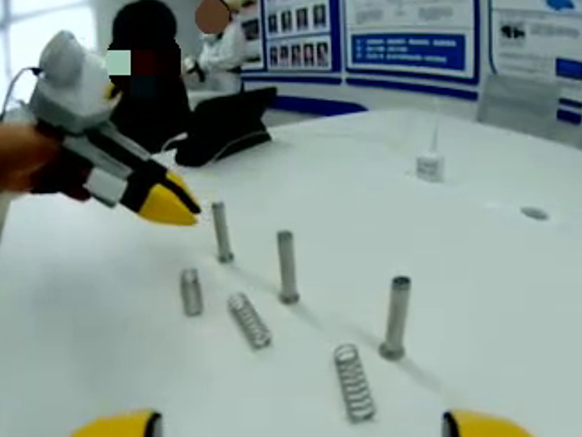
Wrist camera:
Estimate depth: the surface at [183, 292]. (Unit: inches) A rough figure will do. 12 inches
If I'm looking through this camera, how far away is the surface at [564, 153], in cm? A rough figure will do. 72 centimetres
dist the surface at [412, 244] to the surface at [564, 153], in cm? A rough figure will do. 67 centimetres
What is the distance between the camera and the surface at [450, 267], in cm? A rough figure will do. 32 centimetres
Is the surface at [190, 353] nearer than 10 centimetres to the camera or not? nope
